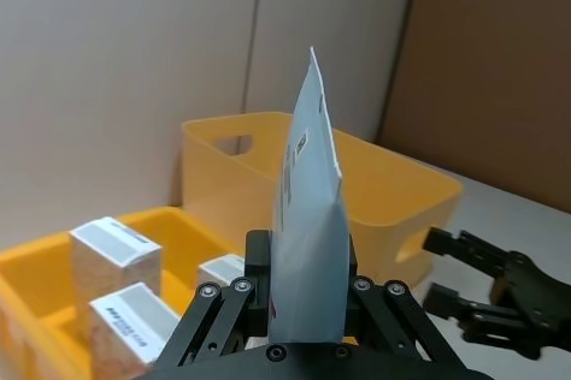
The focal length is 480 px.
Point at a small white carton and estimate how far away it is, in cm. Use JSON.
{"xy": [134, 324], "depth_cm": 26.8}
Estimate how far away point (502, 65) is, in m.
0.856
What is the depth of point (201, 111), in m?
0.605
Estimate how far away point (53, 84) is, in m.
0.436
